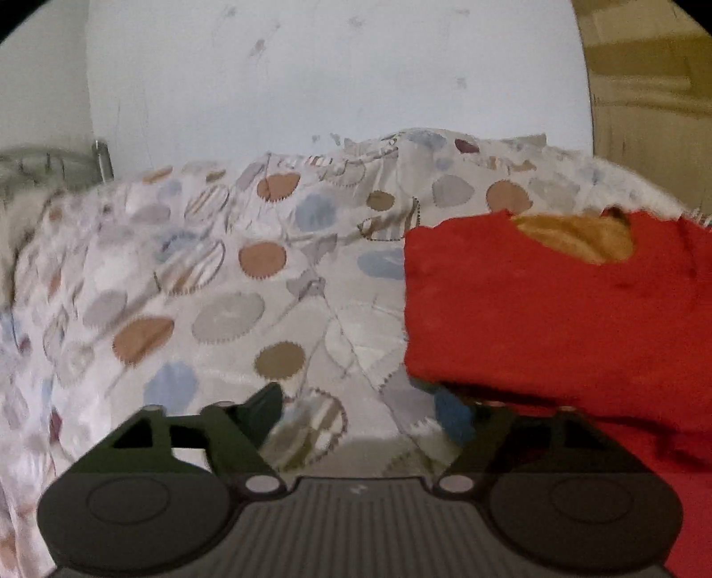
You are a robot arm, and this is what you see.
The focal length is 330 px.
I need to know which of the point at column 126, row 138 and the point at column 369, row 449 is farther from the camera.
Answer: point at column 126, row 138
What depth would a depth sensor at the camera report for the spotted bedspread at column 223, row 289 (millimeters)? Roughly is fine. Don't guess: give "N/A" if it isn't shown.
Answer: 295
